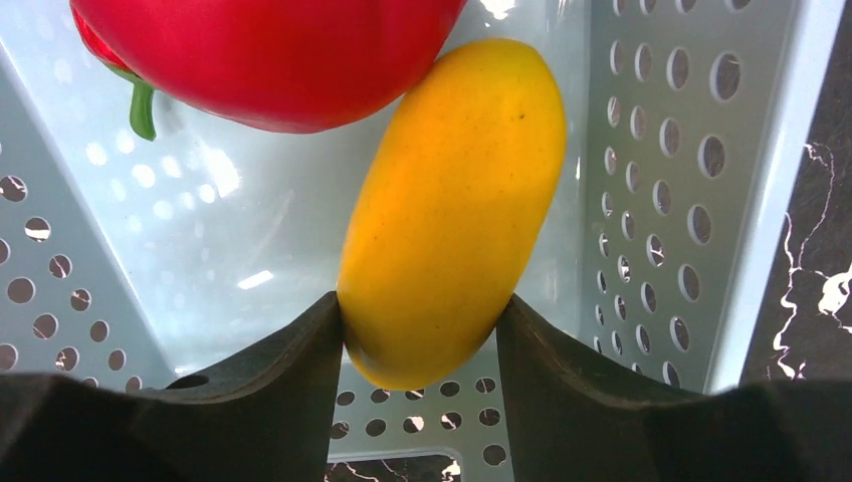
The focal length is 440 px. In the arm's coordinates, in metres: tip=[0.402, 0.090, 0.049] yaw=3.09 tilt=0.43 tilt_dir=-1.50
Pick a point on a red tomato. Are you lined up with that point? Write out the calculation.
Red tomato: pixel (291, 65)
Spot straight below the gripper: (421, 301)
Gap right in the picture ~ -0.022 m
Gap up in the picture ~ 0.077 m
Picture right, in the arm's axes = (cos(yaw), sin(yaw)) = (cos(3.09), sin(3.09)) = (-0.999, 0.052)
Picture up, in the arm's axes = (-sin(yaw), cos(yaw)) = (-0.052, -0.999)
Move = gap right * picture right + gap up * picture up = -0.022 * (-0.999, 0.052) + 0.077 * (-0.052, -0.999) = (0.018, -0.078) m
Goal = tip + move = (0.402, 0.090) + (0.018, -0.078) = (0.420, 0.012) m
Distance to move = sqrt(0.018**2 + (-0.078)**2) = 0.080 m
Lined up (within 0.02 m)? 0.080 >= 0.02, so no
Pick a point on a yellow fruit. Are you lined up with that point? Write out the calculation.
Yellow fruit: pixel (462, 176)
Spot straight below the gripper: (421, 301)
Gap right in the picture ~ 0.011 m
Gap up in the picture ~ 0.053 m
Picture right, in the arm's axes = (cos(yaw), sin(yaw)) = (cos(3.09), sin(3.09)) = (-0.999, 0.052)
Picture up, in the arm's axes = (-sin(yaw), cos(yaw)) = (-0.052, -0.999)
Move = gap right * picture right + gap up * picture up = 0.011 * (-0.999, 0.052) + 0.053 * (-0.052, -0.999) = (-0.014, -0.052) m
Goal = tip + move = (0.402, 0.090) + (-0.014, -0.052) = (0.388, 0.038) m
Distance to move = sqrt((-0.014)**2 + (-0.052)**2) = 0.054 m
Lined up (within 0.02 m)? 0.054 >= 0.02, so no
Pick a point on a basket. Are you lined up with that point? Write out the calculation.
Basket: pixel (173, 235)
Spot straight below the gripper: (421, 301)
Gap right in the picture ~ -0.101 m
Gap up in the picture ~ 0.011 m
Picture right, in the arm's axes = (cos(yaw), sin(yaw)) = (cos(3.09), sin(3.09)) = (-0.999, 0.052)
Picture up, in the arm's axes = (-sin(yaw), cos(yaw)) = (-0.052, -0.999)
Move = gap right * picture right + gap up * picture up = -0.101 * (-0.999, 0.052) + 0.011 * (-0.052, -0.999) = (0.100, -0.016) m
Goal = tip + move = (0.402, 0.090) + (0.100, -0.016) = (0.502, 0.074) m
Distance to move = sqrt(0.100**2 + (-0.016)**2) = 0.101 m
Lined up (within 0.02 m)? 0.101 >= 0.02, so no
